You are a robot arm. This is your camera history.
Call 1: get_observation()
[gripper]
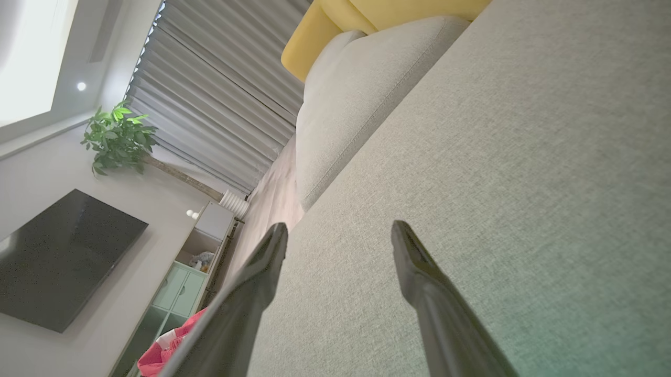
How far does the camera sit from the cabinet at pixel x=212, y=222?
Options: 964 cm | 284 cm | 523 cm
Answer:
284 cm
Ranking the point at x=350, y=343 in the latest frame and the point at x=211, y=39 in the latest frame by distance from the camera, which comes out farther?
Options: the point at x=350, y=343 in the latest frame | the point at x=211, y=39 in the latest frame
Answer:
the point at x=211, y=39 in the latest frame
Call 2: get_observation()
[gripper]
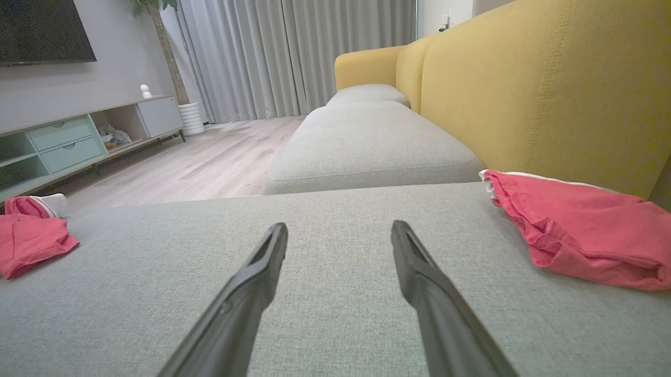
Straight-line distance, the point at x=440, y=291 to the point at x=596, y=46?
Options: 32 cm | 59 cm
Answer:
59 cm
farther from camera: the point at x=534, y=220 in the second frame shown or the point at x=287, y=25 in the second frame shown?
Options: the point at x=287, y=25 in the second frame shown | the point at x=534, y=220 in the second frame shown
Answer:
the point at x=287, y=25 in the second frame shown
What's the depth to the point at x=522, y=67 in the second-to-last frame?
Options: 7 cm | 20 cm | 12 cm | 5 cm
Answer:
20 cm
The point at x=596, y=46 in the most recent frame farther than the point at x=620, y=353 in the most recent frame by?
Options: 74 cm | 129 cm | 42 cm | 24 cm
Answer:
24 cm
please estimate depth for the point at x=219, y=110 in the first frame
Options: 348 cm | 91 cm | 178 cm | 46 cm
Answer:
348 cm
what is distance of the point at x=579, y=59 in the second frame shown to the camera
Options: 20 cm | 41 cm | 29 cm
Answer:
41 cm
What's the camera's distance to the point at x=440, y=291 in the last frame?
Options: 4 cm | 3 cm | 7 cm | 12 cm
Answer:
7 cm
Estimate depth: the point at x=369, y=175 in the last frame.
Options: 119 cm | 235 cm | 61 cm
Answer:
61 cm
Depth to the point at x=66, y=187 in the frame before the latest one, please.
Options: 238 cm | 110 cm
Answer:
238 cm
